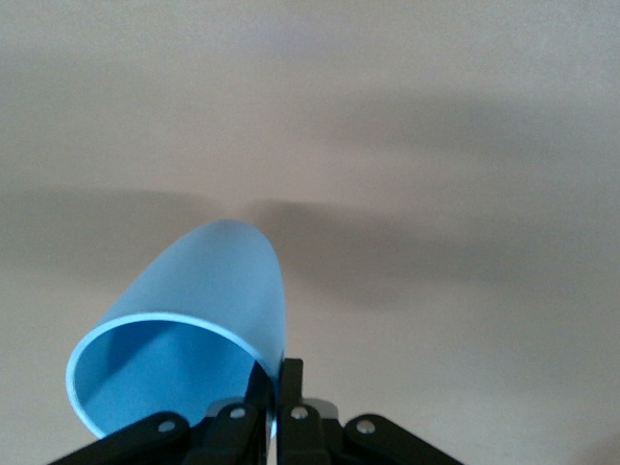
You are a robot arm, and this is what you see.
1. How far off is pixel x=141, y=369 from whoever took this picture? Round it.
About 18 cm.
2. How far is the cup at x=200, y=298 from me, looking through this camera? Round it.
About 14 cm.
3. Seen from the camera, which is farther off, pixel x=333, y=340 or pixel x=32, y=2?
Pixel x=333, y=340.
4. Given 60 cm, is pixel x=468, y=287 nearer the camera than that? Return a boolean.
True
